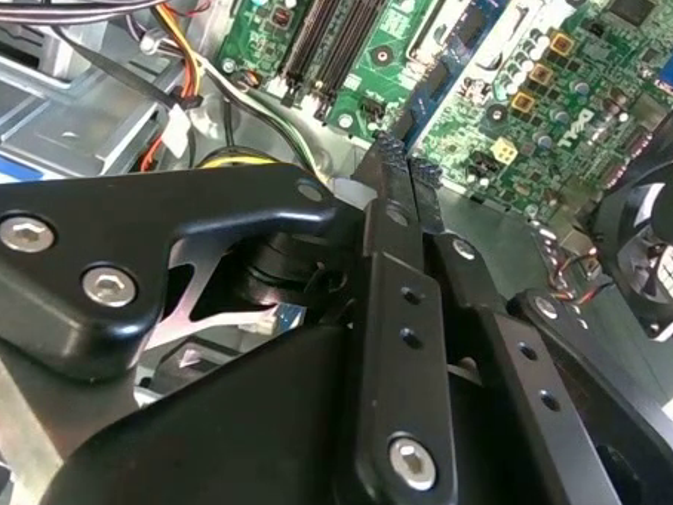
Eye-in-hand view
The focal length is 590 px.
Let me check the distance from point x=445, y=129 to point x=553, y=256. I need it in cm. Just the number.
10.4
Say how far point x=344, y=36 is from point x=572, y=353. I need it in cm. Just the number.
24.3
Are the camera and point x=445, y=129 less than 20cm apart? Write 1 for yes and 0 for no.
0
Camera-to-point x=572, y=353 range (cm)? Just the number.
10.5
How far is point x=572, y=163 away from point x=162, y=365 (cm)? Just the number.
25.7
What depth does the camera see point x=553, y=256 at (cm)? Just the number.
35.9
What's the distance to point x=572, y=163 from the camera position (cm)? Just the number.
34.9
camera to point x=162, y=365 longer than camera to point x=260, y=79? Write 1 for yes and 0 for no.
0
